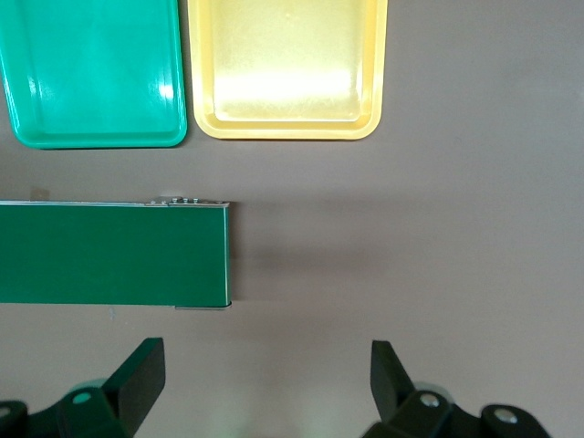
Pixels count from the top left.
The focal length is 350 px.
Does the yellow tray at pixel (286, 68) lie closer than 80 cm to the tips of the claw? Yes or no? yes
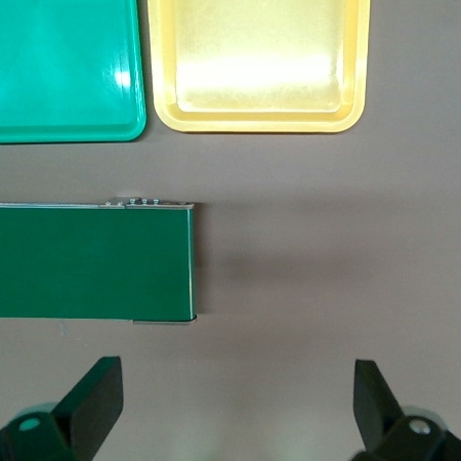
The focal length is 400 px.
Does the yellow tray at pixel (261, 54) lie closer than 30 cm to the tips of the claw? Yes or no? no
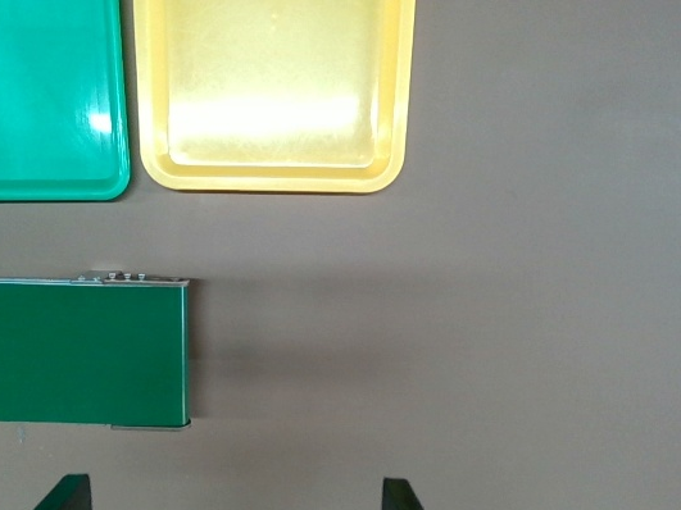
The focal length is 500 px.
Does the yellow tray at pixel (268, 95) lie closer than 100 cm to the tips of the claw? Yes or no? yes
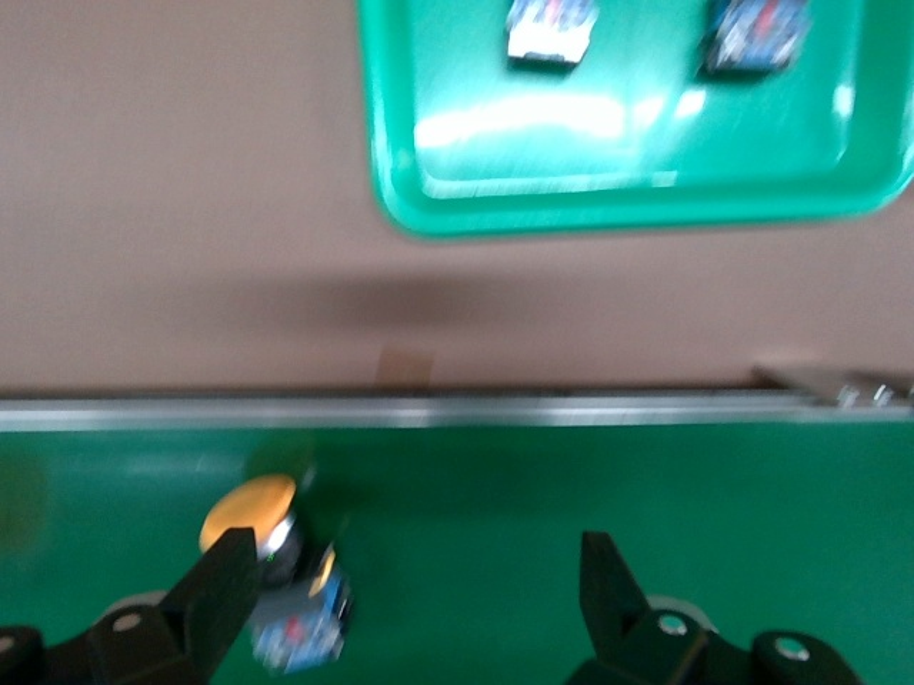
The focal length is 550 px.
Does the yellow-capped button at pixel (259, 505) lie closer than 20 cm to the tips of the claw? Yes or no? yes
